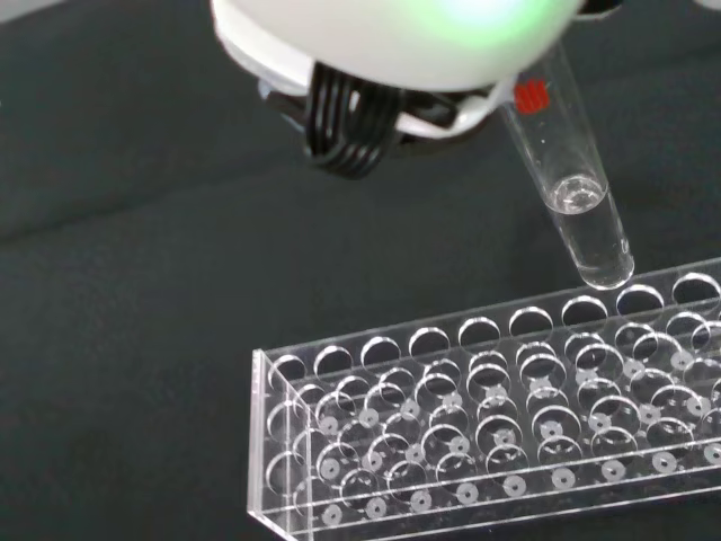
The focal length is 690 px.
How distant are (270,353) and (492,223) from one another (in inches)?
6.85

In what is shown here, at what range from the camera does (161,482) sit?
1.320ft

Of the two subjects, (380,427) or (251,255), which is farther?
(251,255)

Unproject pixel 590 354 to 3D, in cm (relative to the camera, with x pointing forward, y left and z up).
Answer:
(36.4, -11.9, -4.4)

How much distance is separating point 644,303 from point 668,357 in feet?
0.10

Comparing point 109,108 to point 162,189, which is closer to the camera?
point 162,189

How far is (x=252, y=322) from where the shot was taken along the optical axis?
0.45 m

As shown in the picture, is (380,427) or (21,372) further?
(21,372)

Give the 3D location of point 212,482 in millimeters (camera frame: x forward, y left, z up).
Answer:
(393, 86, -120)

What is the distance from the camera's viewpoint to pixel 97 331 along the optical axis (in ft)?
1.58

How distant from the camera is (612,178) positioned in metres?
0.43

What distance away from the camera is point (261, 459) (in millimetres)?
310

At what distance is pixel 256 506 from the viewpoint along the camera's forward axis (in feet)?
0.97

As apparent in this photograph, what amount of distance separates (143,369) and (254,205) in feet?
0.46

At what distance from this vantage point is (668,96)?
0.46 metres

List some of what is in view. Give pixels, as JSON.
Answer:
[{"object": "test tube", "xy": [572, 193]}]

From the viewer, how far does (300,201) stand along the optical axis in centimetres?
49.6

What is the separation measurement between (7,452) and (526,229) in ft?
1.18
